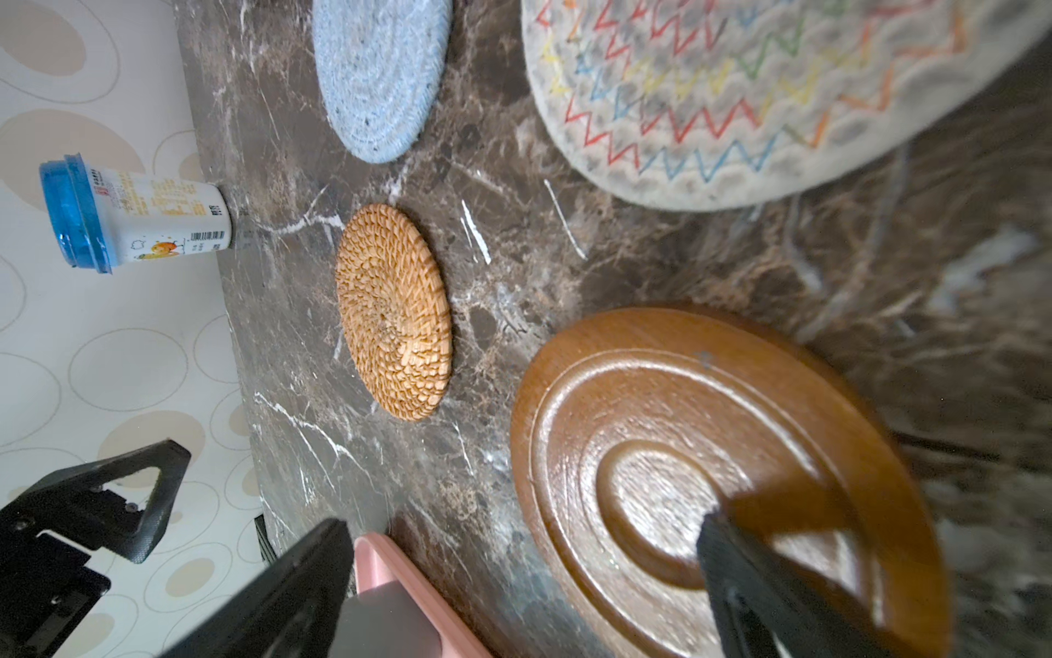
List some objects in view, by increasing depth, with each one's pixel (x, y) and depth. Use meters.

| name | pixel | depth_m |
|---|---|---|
| brown wooden coaster | [629, 427] | 0.098 |
| light blue woven coaster | [380, 63] | 0.153 |
| woven rattan coaster | [394, 306] | 0.183 |
| pink tray | [378, 561] | 0.263 |
| white cup with blue lid | [102, 219] | 0.304 |

